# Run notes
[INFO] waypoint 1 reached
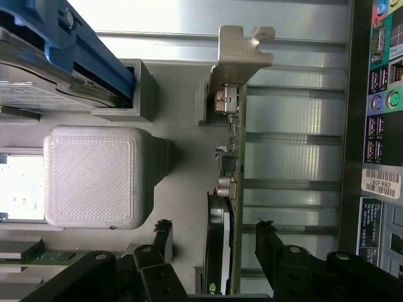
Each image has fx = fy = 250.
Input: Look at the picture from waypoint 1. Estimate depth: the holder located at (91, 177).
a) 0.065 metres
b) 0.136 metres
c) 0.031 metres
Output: a) 0.065 metres
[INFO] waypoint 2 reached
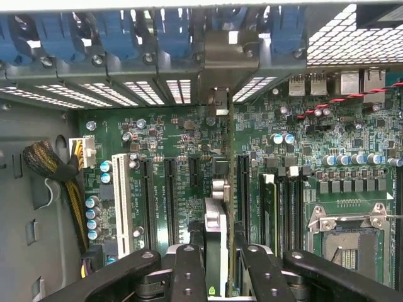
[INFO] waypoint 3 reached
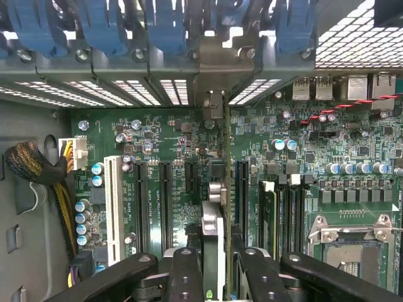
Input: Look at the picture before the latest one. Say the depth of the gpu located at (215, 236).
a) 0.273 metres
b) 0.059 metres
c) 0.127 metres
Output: c) 0.127 metres
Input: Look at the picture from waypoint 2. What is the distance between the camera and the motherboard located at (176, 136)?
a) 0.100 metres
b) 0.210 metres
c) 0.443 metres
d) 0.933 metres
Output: b) 0.210 metres
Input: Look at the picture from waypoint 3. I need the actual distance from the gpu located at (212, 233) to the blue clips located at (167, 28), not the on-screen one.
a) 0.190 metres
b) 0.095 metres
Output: b) 0.095 metres
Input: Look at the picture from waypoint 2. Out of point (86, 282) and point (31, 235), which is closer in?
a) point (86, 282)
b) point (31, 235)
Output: a) point (86, 282)
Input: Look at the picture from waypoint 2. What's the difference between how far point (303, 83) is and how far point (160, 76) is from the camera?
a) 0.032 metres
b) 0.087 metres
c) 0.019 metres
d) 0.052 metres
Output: b) 0.087 metres
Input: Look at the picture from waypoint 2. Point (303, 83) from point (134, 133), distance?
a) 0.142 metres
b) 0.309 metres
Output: a) 0.142 metres
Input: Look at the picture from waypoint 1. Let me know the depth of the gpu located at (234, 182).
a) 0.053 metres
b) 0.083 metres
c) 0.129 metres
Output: c) 0.129 metres
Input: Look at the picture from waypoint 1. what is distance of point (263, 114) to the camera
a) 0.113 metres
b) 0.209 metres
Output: b) 0.209 metres
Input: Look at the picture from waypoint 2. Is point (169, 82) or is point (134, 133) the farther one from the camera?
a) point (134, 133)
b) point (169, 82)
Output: a) point (134, 133)
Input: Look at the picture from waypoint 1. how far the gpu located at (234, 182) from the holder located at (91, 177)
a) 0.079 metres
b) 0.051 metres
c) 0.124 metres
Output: a) 0.079 metres
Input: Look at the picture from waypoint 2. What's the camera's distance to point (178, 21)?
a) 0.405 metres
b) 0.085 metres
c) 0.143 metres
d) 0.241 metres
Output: b) 0.085 metres
